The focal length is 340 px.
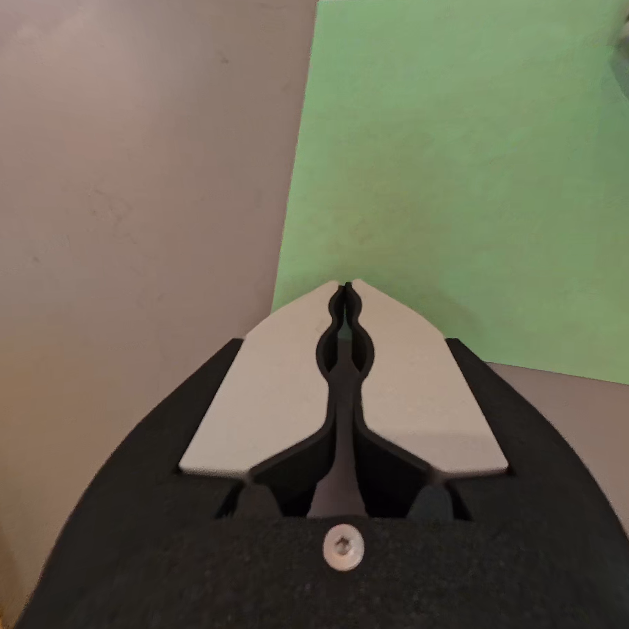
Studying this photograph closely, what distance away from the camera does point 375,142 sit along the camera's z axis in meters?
0.146

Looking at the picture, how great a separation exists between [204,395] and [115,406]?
4.87 inches

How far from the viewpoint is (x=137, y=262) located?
180mm

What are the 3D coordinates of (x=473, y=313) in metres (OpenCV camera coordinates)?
(0.064, -0.001, 0.130)

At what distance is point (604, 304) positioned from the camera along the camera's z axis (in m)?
0.115

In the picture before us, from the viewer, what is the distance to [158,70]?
183 mm

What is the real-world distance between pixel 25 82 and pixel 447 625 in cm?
29.7

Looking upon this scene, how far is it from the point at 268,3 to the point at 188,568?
0.716ft

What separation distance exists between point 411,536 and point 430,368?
42 mm

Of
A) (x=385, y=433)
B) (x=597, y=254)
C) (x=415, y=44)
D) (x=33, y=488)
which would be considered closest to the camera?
(x=385, y=433)

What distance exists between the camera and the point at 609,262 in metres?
0.116

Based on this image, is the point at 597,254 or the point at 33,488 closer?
the point at 597,254

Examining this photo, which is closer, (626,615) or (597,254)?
(626,615)

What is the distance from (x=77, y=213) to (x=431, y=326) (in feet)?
0.633

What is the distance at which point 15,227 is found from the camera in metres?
0.205

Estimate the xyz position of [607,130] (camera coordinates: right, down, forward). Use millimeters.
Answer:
(113, -70, 118)

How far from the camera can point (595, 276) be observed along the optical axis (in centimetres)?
11.7

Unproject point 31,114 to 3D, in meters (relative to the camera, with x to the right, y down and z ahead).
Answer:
(-0.154, -0.111, 0.207)

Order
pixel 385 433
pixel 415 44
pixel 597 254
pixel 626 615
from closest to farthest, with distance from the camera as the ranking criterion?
pixel 626 615, pixel 385 433, pixel 597 254, pixel 415 44

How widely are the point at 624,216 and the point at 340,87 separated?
0.128 metres

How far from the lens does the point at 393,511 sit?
135mm

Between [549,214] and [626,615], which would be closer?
[626,615]

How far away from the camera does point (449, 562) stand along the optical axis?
0.046 metres
